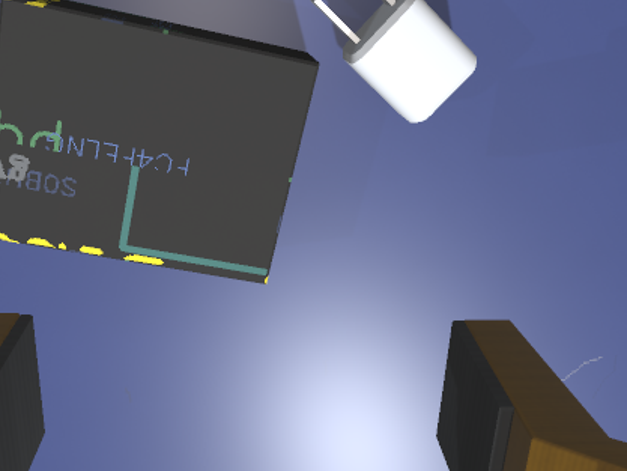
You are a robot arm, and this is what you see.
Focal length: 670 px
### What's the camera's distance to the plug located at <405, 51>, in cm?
approximately 16.7 centimeters

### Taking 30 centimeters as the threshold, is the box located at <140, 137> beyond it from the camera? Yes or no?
no

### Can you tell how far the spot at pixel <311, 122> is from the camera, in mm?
approximately 191 millimeters

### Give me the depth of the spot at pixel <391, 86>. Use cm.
approximately 17.0 centimeters

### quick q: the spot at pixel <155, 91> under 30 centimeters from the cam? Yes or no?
yes

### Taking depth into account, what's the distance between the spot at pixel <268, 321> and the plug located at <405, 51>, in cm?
approximately 9.3 centimeters

